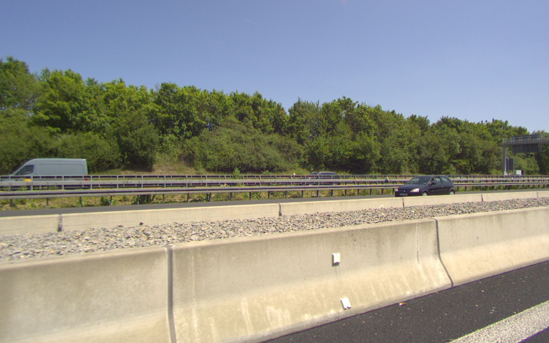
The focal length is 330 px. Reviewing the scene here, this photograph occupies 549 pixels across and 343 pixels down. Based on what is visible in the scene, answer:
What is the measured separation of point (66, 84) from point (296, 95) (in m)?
33.8

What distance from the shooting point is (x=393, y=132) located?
58.8 m

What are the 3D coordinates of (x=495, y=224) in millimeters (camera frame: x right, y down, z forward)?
(3427, 788, 5287)

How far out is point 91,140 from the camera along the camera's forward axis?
3474 centimetres

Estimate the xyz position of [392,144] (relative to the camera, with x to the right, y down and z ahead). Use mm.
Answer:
(20612, -4632, 58605)

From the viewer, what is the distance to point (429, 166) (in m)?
64.4

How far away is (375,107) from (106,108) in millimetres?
47293

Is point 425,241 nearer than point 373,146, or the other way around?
point 425,241

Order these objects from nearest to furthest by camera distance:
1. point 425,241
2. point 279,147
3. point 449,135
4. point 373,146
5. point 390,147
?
point 425,241 → point 279,147 → point 373,146 → point 390,147 → point 449,135

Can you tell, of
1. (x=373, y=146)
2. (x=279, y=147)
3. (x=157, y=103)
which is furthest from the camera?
(x=373, y=146)

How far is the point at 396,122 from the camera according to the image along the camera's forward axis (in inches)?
2592

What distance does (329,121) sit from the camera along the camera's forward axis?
54.7 meters

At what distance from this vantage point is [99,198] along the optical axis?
1641 cm

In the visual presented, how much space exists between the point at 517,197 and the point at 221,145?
36.3m

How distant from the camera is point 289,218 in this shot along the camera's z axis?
18.3 ft

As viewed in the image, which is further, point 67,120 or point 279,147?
point 279,147

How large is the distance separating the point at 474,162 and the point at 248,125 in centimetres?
5411

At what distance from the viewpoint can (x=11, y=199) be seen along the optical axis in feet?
51.5

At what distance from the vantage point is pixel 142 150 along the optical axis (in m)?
36.8

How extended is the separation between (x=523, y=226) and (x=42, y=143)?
3740 cm

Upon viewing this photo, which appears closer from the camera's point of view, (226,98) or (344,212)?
(344,212)

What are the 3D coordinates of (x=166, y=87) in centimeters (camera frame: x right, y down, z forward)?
(-1392, -1041, 4206)

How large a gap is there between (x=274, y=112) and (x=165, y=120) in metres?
18.8
